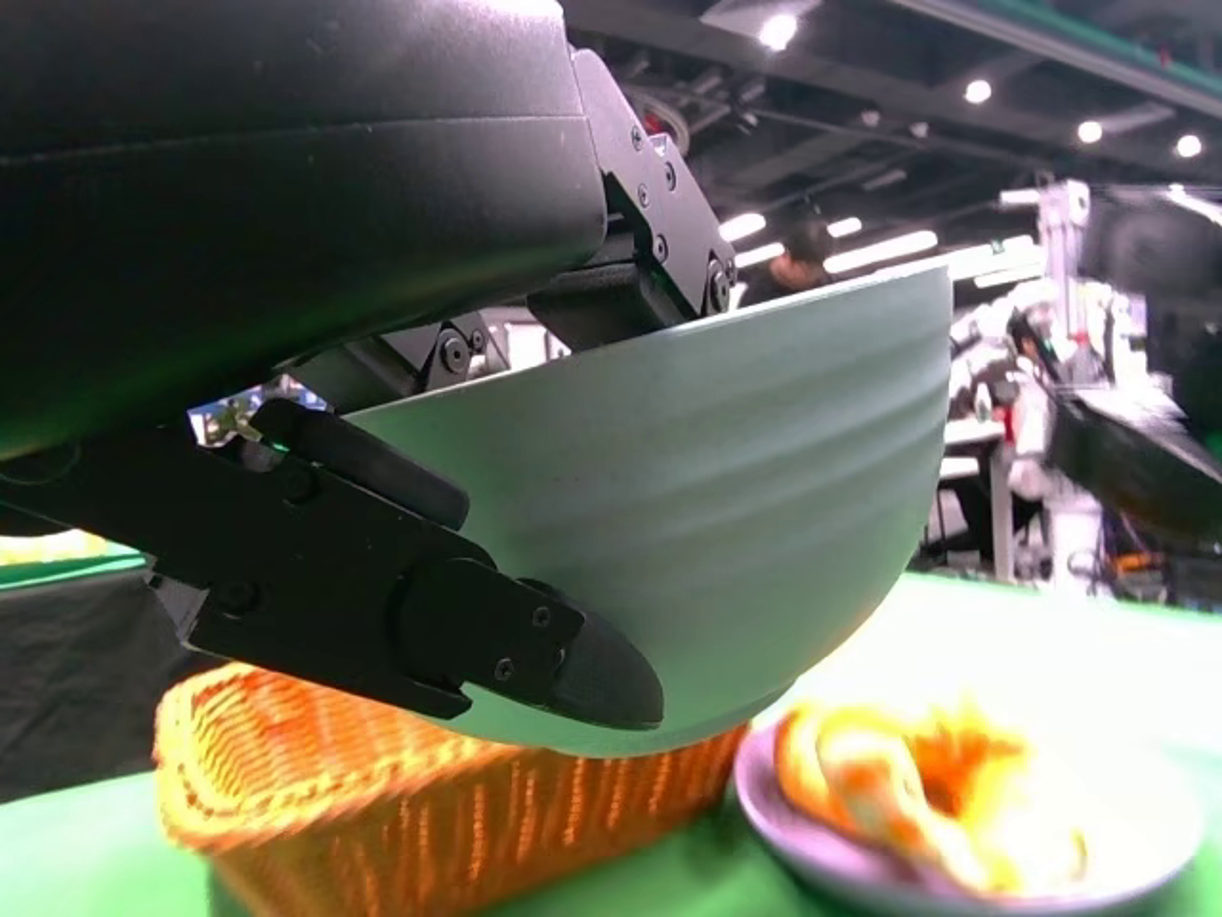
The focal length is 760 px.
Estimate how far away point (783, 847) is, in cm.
32.5
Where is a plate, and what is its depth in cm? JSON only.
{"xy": [1127, 864], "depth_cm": 27.5}
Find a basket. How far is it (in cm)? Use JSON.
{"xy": [384, 805], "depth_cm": 27.0}
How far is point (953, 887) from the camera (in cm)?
27.2
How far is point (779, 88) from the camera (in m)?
4.539
